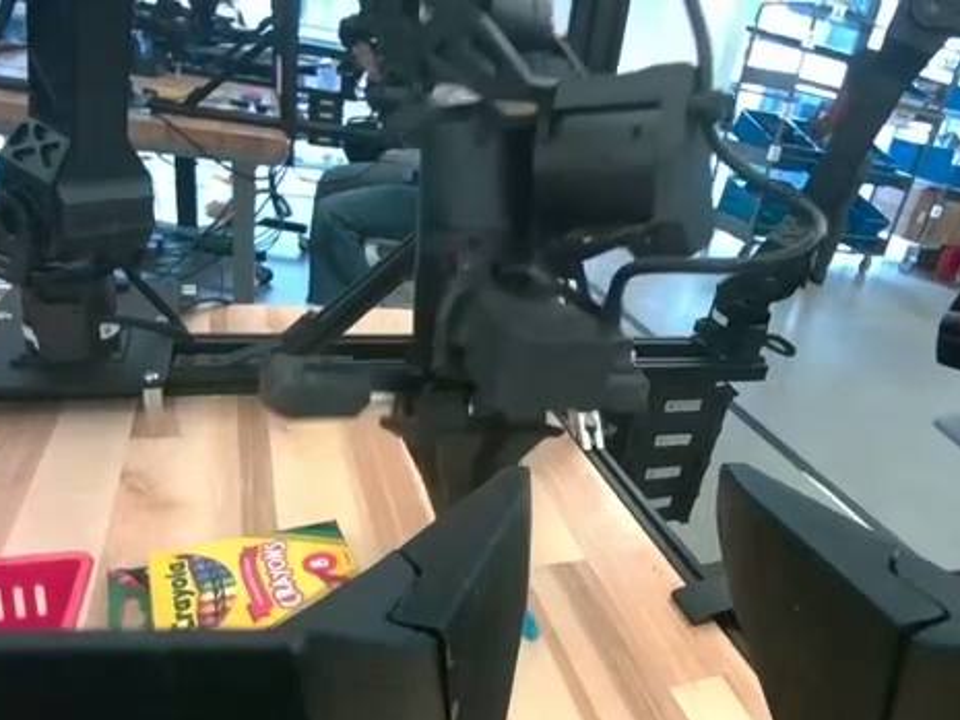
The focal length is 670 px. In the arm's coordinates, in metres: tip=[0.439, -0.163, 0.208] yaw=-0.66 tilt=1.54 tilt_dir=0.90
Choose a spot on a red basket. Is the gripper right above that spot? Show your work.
Red basket: at (5, 595)
Where the gripper would land: below the image
Offset right in the image ≈ -0.217 m
Offset up in the image ≈ 0.123 m
Image right, in the arm's axes = (cos(yaw), sin(yaw)) = (cos(-0.66), sin(-0.66)) = (0.790, -0.613)
Image up, in the arm's axes = (-sin(yaw), cos(yaw)) = (0.613, 0.790)
Move = offset right * image right + offset up * image up = -0.217 * (0.790, -0.613) + 0.123 * (0.613, 0.790) = (-0.096, 0.230) m
Target = tip + move = (0.439, -0.163) + (-0.096, 0.230) = (0.343, 0.067) m
Length of the move = sqrt((-0.096)^2 + 0.230^2) = 0.249 m
Lined up (within 0.02 m)? 0.249 >= 0.02, so no
